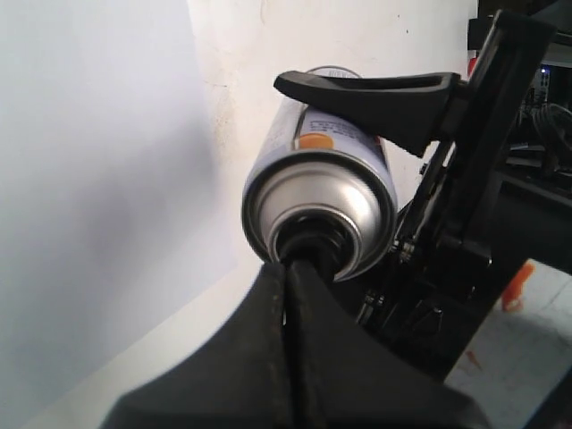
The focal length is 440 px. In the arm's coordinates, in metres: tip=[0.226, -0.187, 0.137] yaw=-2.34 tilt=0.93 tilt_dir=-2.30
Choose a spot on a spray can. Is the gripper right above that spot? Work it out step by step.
Spray can: at (320, 198)
Going straight down, the gripper lands at: (17, 197)
Offset right in the image ≈ 0.042 m
Offset up in the image ≈ 0.017 m
Image right, in the arm's axes = (cos(yaw), sin(yaw)) = (cos(-2.34), sin(-2.34)) = (-0.696, -0.718)
Image up, in the arm's axes = (-sin(yaw), cos(yaw)) = (0.718, -0.696)
Move = offset right * image right + offset up * image up = 0.042 * (-0.696, -0.718) + 0.017 * (0.718, -0.696) = (-0.017, -0.042) m
New position = tip + move = (0.226, -0.187) + (-0.017, -0.042) = (0.209, -0.229) m
Distance to move = sqrt((-0.017)^2 + (-0.042)^2) = 0.045 m
Lined up (within 0.02 m)? 0.045 >= 0.02, so no
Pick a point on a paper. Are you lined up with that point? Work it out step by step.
Paper: at (113, 237)
Going straight down, the gripper lands at: (17, 197)
Offset right in the image ≈ 0.044 m
Offset up in the image ≈ -0.035 m
Image right, in the arm's axes = (cos(yaw), sin(yaw)) = (cos(-2.34), sin(-2.34)) = (-0.696, -0.718)
Image up, in the arm's axes = (-sin(yaw), cos(yaw)) = (0.718, -0.696)
Move = offset right * image right + offset up * image up = 0.044 * (-0.696, -0.718) + (-0.035) * (0.718, -0.696) = (-0.056, -0.007) m
New position = tip + move = (0.226, -0.187) + (-0.056, -0.007) = (0.170, -0.194) m
Distance to move = sqrt((-0.056)^2 + (-0.007)^2) = 0.056 m
Lined up (within 0.02 m)? 0.056 >= 0.02, so no
